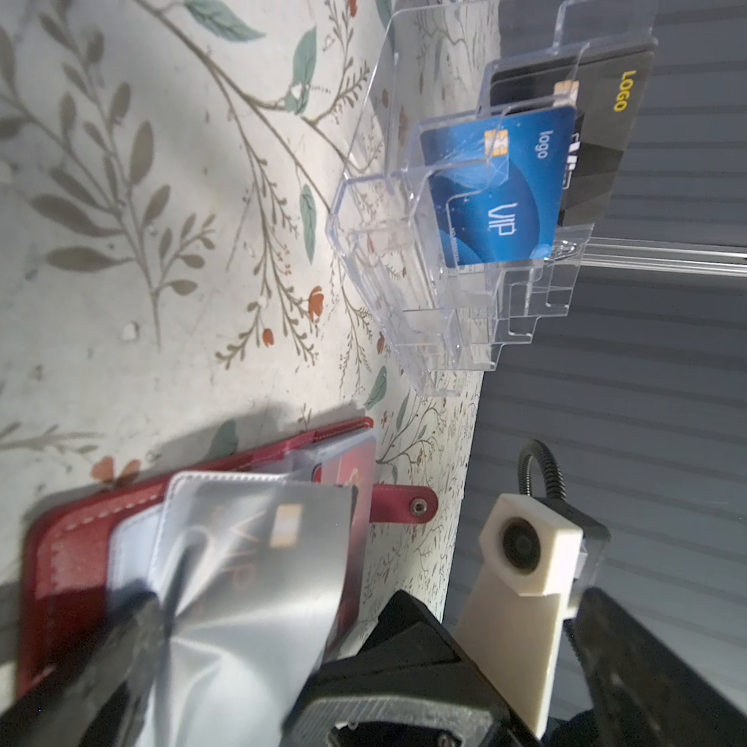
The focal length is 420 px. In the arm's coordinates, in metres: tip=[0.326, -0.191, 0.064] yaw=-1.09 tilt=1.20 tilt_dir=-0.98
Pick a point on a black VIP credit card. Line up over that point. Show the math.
Black VIP credit card: pixel (612, 71)
Spot straight below the gripper: (234, 564)
Gap right in the image ≈ 0.126 m
Gap up in the image ≈ 0.121 m
Image right, in the arm's axes = (cos(yaw), sin(yaw)) = (cos(-1.09), sin(-1.09)) = (0.462, -0.887)
Image up, in the arm's axes = (-sin(yaw), cos(yaw)) = (0.887, 0.462)
Move = gap right × image right + gap up × image up = 0.126 × (0.462, -0.887) + 0.121 × (0.887, 0.462) = (0.166, -0.056) m
New position = tip + move = (0.326, -0.191) + (0.166, -0.056) = (0.492, -0.247) m
Length of the move = √(0.166² + (-0.056)²) = 0.175 m
Lined up before moving (within 0.02 m)? 0.175 ≥ 0.02, so no
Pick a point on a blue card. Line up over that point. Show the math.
Blue card: pixel (497, 203)
Spot straight below the gripper: (234, 564)
Gap right in the image ≈ 0.140 m
Gap up in the image ≈ 0.080 m
Image right, in the arm's axes = (cos(yaw), sin(yaw)) = (cos(-1.09), sin(-1.09)) = (0.462, -0.887)
Image up, in the arm's axes = (-sin(yaw), cos(yaw)) = (0.887, 0.462)
Move = gap right × image right + gap up × image up = 0.140 × (0.462, -0.887) + 0.080 × (0.887, 0.462) = (0.136, -0.087) m
New position = tip + move = (0.326, -0.191) + (0.136, -0.087) = (0.462, -0.278) m
Length of the move = √(0.136² + (-0.087)²) = 0.161 m
Lined up before moving (within 0.02 m)? 0.161 ≥ 0.02, so no
